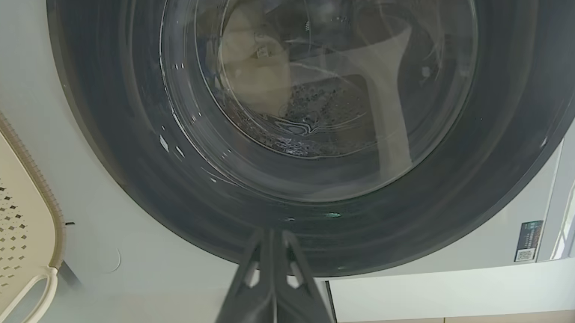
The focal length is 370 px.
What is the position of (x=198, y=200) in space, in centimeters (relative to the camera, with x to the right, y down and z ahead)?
(-9.6, 4.2, 39.0)

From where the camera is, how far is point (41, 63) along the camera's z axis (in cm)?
35.3

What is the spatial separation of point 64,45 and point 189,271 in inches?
12.20

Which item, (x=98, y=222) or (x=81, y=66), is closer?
(x=81, y=66)

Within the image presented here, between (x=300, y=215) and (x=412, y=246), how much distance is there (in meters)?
0.128

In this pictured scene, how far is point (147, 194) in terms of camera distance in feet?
1.221

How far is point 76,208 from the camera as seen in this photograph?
17.46 inches

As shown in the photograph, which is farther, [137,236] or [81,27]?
[137,236]

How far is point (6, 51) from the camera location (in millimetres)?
350

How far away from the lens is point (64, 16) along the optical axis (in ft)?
0.988

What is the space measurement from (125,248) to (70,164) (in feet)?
0.436

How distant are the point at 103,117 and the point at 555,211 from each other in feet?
1.652

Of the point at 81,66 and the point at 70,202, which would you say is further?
the point at 70,202

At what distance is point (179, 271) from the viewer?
484 mm

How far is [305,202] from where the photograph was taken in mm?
430

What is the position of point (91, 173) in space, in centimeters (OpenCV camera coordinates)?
(-22.9, 1.4, 41.4)

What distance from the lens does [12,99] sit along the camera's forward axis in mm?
375
